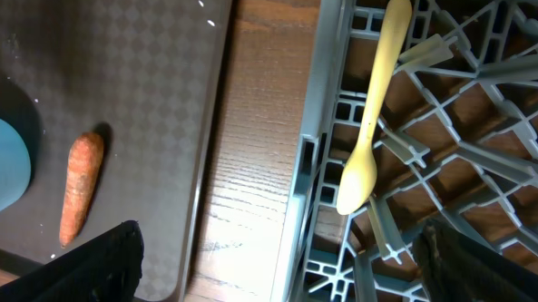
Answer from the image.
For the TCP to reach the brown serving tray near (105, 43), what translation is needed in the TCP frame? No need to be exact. Left: 158 mm / up: 38 mm / forward: 209 mm.
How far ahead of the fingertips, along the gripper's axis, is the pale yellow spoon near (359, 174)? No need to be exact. 108 mm.
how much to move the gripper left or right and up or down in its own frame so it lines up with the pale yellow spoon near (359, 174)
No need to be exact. Right: 60 mm / down: 40 mm.
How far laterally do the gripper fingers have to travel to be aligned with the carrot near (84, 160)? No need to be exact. Left: 173 mm.
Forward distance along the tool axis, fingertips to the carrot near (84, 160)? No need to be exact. 159 mm.
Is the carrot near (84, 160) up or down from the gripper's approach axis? Down.
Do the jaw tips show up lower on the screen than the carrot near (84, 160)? Yes.
